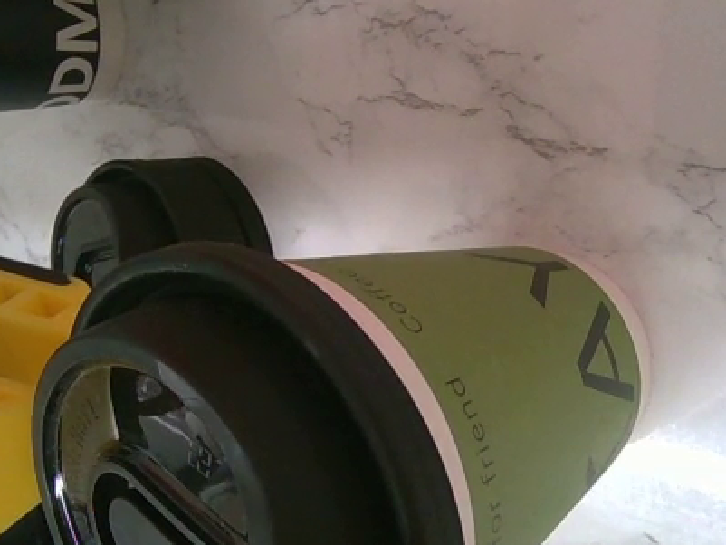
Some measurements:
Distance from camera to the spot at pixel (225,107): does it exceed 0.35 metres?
Nope
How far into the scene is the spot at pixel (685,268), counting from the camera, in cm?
16.7 centimetres
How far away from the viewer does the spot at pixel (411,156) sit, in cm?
22.0 centimetres
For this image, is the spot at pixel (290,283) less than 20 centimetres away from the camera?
Yep
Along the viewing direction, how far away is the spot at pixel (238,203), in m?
0.272 metres
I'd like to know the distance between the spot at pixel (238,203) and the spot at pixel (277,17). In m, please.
0.067 metres
